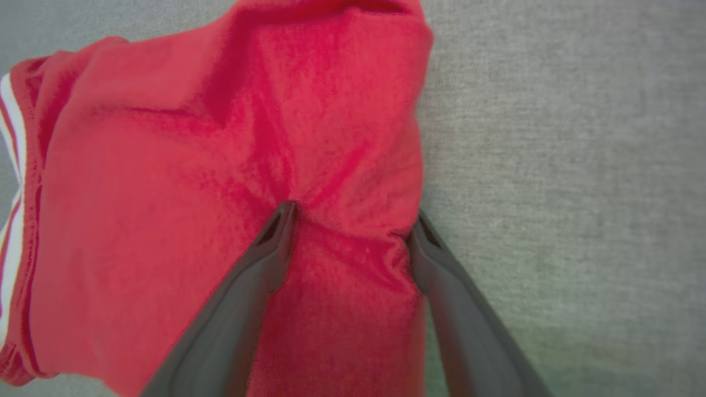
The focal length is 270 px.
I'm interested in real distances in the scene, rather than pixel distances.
point (442, 316) distance from point (412, 300): 2 centimeters
closer to viewer point (442, 316) vs point (441, 78): point (442, 316)
point (497, 31) depth: 10 centimeters
